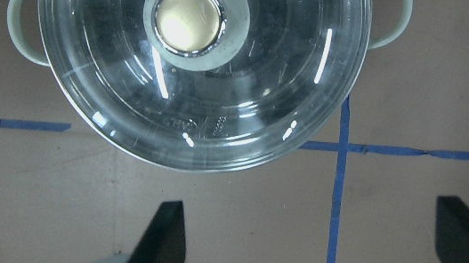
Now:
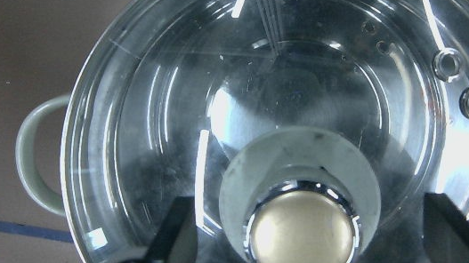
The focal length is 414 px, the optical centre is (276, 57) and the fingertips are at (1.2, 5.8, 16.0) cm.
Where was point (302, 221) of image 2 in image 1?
[186, 7]
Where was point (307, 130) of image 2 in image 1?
out of view
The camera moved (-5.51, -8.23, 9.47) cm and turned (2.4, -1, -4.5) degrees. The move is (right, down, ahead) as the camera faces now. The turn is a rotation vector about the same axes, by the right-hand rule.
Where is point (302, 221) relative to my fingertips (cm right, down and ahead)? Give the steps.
In image 1: (186, 7)
Lens distortion: small
Corrected for the turn = (186, 7) rotated by (-2.4, 1, 4.5) degrees = (197, 18)
Parallax in y = 18 - 221 = -203 px
Pixels from centre = 18 - 57 = -39 px
Depth = (focal length * move down - pixels from centre * move ahead) / parallax = (414 * (-8.23) - (-39) * 9.47) / (-203) = (-3407.22 - (-369.33)) / (-203) = -3037.89 / (-203) = 15.0 cm
Right of the camera = (x - centre x) * depth / focal length = (302 - 276) * 15.0 / 414 = 0.9 cm
Down from the camera = (y - centre y) * depth / focal length = (221 - 57) * 15.0 / 414 = 5.9 cm
Offset = (right, down, depth) - fingertips = (0.9, 5.9, 15.0) - (1.2, 5.8, 16.0) = (-0.3, 0.1, -1.0) cm
Between the fingers? yes
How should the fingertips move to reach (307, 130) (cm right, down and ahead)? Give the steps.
In image 1: out of view, so can't triangulate
Depth ~ 17.6 cm
Right of the camera = (x - centre x) * depth / focal length = (307 - 276) * 17.6 / 414 = 1.3 cm
Down from the camera = (y - centre y) * depth / focal length = (130 - 57) * 17.6 / 414 = 3.1 cm
Offset = (right, down, depth) - fingertips = (1.3, 3.1, 17.6) - (1.2, 5.8, 16.0) = (0.1, -2.7, 1.6) cm
Between the fingers? no
